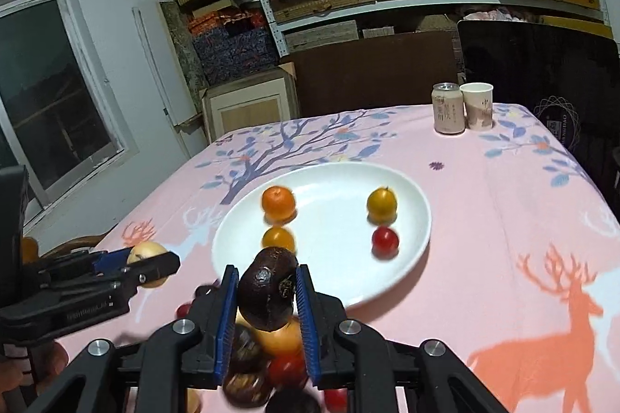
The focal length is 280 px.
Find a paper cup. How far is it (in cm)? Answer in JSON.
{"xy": [476, 95], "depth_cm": 38.8}
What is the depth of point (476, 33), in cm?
79.0
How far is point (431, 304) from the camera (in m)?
0.217
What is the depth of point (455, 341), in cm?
17.6
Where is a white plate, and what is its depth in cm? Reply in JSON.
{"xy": [330, 228], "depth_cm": 34.7}
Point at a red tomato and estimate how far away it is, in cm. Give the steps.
Position in the image: (384, 240)
Endpoints: (385, 226), (385, 257)
Size in the image = 257 − 226 = 31 px
Actual size ≈ 3.1 cm
Depth = focal length × actual size ÷ size in the image = 280 × 3.1 ÷ 31 = 28.0 cm
